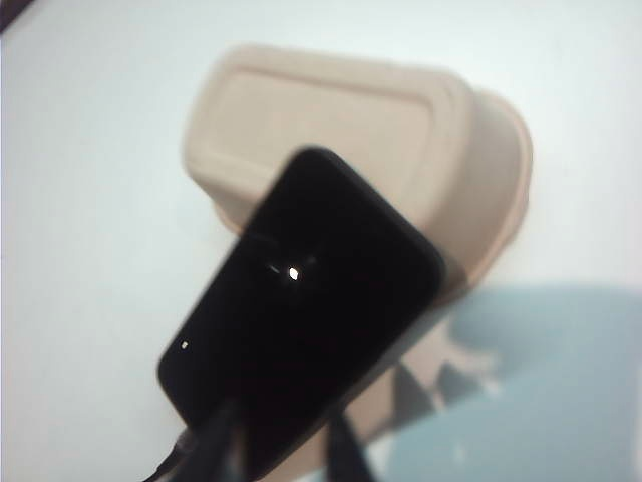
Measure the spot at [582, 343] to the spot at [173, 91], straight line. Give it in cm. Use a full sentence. A straight line from the spot at [582, 343] to the spot at [173, 91] would be 31.3 centimeters long.
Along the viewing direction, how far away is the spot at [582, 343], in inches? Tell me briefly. The spot at [582, 343] sits 7.5 inches from the camera.
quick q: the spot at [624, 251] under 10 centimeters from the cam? no
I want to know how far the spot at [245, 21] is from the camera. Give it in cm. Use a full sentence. Measured from the camera, the spot at [245, 21] is 32.6 centimeters away.
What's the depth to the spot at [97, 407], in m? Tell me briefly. The spot at [97, 407] sits 0.305 meters from the camera.
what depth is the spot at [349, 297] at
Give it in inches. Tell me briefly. The spot at [349, 297] is at a depth of 7.3 inches.
